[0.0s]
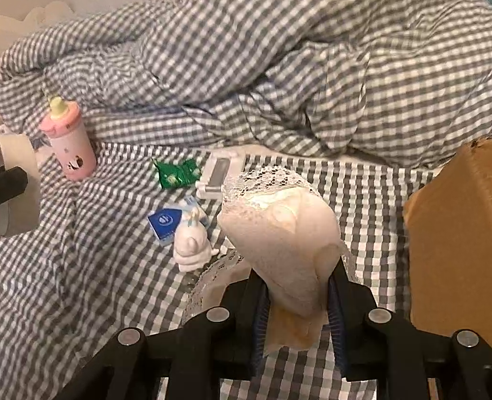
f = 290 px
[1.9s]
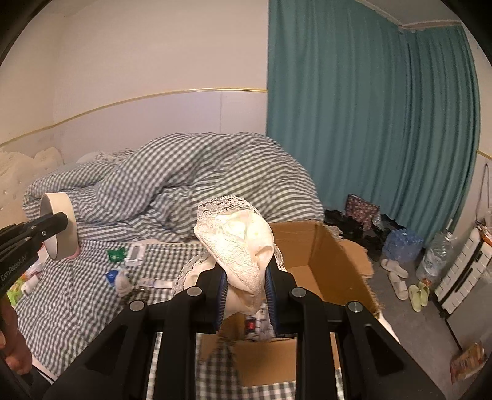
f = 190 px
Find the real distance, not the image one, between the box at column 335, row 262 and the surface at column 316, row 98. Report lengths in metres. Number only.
1.381
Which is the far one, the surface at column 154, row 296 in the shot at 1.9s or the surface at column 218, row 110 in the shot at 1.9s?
surface at column 218, row 110 in the shot at 1.9s
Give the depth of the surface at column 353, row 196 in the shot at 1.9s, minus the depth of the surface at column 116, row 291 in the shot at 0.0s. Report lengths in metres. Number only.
1.427
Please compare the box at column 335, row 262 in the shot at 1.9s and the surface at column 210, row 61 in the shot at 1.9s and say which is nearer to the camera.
box at column 335, row 262 in the shot at 1.9s
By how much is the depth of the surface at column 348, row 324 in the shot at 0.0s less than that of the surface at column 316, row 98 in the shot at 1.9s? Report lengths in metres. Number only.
1.191
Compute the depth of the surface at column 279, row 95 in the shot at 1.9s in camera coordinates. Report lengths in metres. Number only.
1.246
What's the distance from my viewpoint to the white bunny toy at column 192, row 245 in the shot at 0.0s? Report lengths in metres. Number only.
0.317
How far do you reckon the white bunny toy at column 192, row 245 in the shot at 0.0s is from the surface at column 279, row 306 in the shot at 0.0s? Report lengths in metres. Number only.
0.221
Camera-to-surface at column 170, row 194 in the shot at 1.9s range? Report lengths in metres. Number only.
0.542
